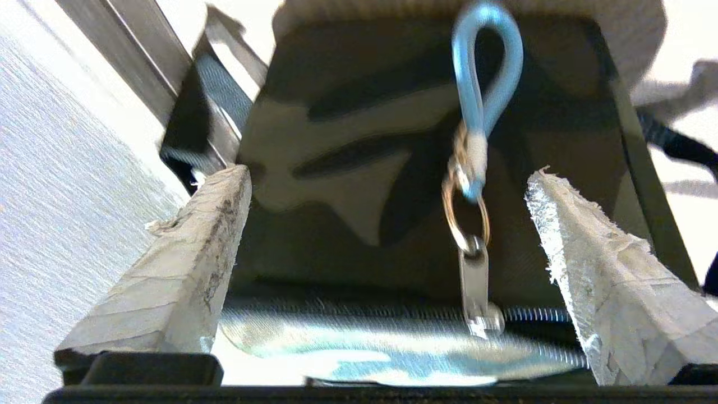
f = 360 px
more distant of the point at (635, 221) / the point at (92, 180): The point at (92, 180).
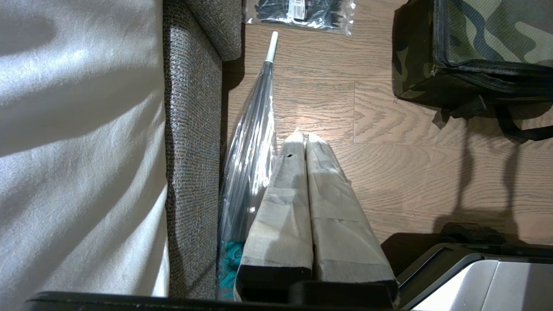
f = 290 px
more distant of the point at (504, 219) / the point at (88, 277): The point at (504, 219).
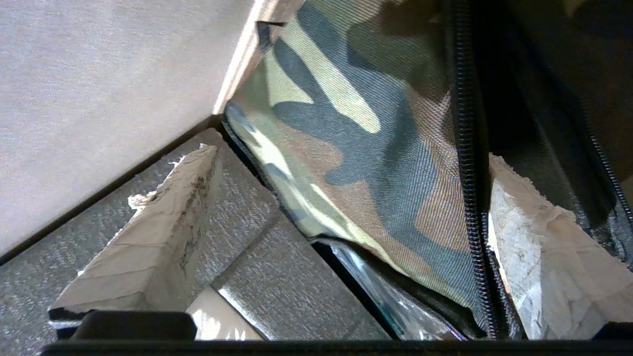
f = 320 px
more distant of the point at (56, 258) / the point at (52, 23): The point at (56, 258).
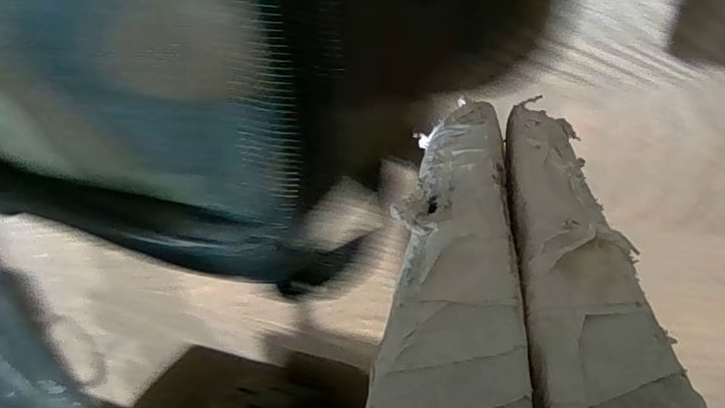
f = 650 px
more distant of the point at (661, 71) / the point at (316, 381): The point at (316, 381).
